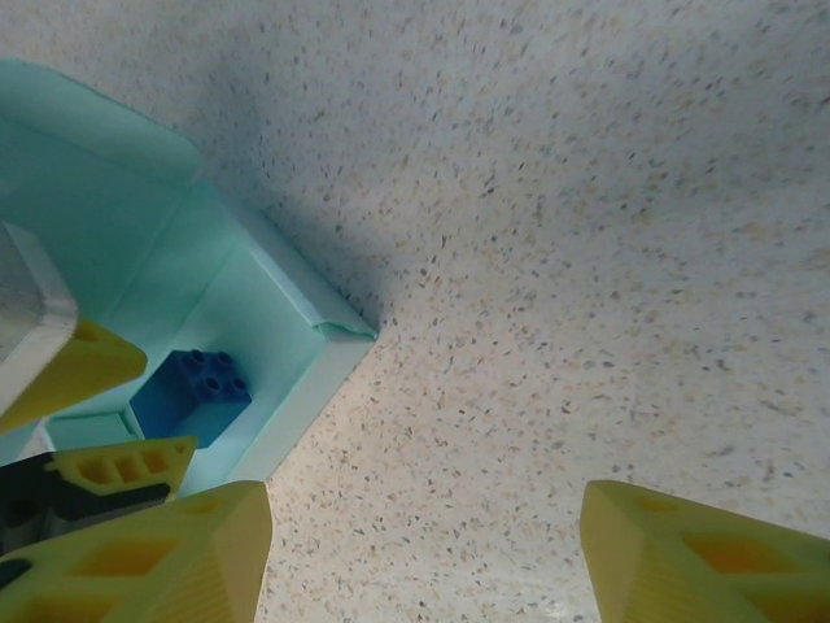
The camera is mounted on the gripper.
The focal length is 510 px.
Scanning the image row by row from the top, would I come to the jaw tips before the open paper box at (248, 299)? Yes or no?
no
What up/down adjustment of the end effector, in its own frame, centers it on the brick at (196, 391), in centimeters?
down 5.7 centimeters
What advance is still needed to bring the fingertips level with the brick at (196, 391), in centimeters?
11.8 centimeters
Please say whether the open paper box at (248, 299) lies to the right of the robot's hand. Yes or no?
no
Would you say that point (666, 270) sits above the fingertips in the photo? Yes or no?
yes
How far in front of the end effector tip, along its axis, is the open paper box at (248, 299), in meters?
0.169 meters
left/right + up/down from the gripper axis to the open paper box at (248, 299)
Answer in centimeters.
left 8.9 centimeters, down 3.5 centimeters
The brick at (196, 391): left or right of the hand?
left
